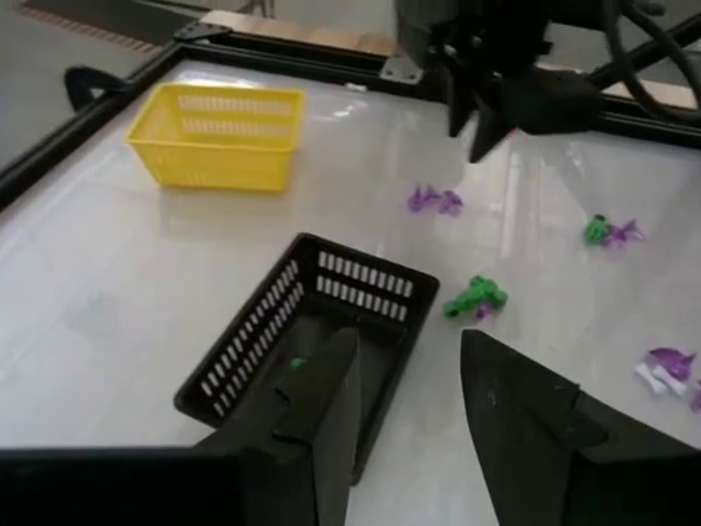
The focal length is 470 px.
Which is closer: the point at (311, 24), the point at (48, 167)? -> the point at (48, 167)
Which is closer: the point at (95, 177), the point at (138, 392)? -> the point at (138, 392)
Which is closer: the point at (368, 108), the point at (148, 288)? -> the point at (148, 288)
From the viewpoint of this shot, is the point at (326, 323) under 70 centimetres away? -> Yes.
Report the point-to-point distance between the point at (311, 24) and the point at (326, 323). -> That's roughly 55.2 centimetres.
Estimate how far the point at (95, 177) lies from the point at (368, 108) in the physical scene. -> Around 31.5 centimetres.
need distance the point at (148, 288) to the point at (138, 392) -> Straight line: 9.3 centimetres.
